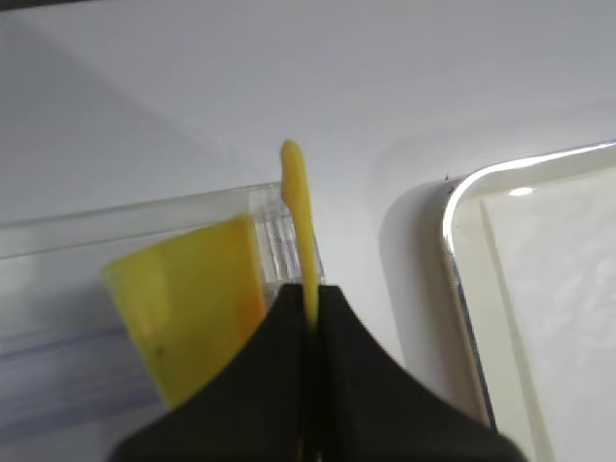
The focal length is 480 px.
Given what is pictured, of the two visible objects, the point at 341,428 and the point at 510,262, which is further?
the point at 510,262

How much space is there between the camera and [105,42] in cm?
20.8

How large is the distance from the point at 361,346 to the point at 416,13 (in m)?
0.197

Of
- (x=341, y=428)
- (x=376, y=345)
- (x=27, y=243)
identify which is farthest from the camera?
(x=27, y=243)

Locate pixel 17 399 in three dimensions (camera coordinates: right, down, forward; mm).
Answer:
(-115, 66, 193)

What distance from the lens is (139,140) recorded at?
20.7 cm

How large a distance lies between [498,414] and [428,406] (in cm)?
17.5

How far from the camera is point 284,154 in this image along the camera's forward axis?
8.42 inches

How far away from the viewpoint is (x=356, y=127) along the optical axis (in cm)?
22.2

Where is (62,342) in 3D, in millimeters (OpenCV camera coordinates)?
(-99, 45, 197)

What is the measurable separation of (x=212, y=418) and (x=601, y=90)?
26.0cm

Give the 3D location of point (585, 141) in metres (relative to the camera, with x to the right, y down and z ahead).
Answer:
(0.139, -0.045, 0.239)

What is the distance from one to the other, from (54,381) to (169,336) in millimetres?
96

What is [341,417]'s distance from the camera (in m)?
0.065

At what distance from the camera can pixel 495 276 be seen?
0.224m

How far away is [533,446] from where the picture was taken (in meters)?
0.220

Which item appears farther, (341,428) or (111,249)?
(111,249)

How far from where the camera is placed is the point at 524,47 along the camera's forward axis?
238mm

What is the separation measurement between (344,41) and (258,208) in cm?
9.1

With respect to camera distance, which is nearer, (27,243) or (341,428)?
(341,428)

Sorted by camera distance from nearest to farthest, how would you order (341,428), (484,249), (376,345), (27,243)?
(341,428)
(376,345)
(27,243)
(484,249)

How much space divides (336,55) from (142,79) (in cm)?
8.9

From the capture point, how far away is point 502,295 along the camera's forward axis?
0.734 ft
